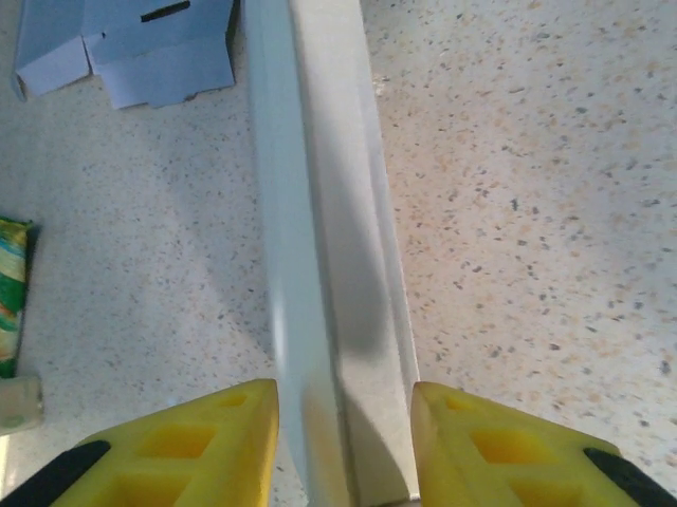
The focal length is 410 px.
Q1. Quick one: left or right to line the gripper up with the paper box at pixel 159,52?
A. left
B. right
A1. A

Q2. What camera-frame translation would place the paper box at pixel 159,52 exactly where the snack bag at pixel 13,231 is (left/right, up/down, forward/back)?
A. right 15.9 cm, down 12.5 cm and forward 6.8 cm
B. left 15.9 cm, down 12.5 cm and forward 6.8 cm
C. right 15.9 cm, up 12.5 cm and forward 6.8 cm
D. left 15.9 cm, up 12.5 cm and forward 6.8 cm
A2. B

